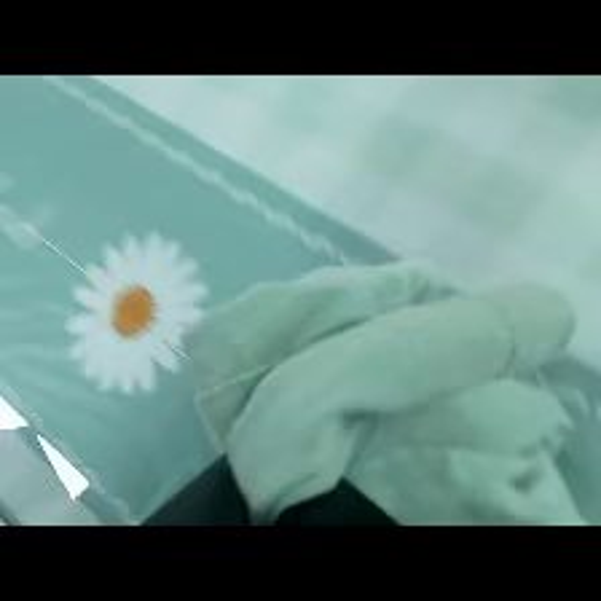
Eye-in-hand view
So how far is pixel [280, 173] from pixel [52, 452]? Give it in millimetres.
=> 246
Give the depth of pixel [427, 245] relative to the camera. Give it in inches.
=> 14.4
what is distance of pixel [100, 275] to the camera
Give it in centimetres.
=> 44.0
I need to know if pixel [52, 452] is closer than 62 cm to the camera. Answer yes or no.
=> yes
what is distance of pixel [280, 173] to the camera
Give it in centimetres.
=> 42.0
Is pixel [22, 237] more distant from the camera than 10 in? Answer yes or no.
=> yes
